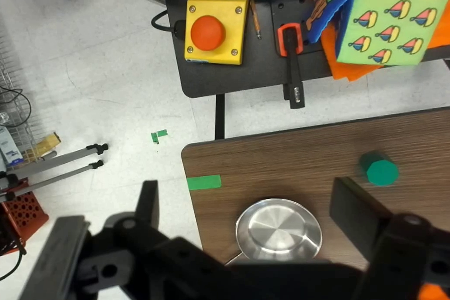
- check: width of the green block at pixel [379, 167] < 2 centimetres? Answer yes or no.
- No
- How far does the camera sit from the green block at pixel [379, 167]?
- 45.2 centimetres or so.
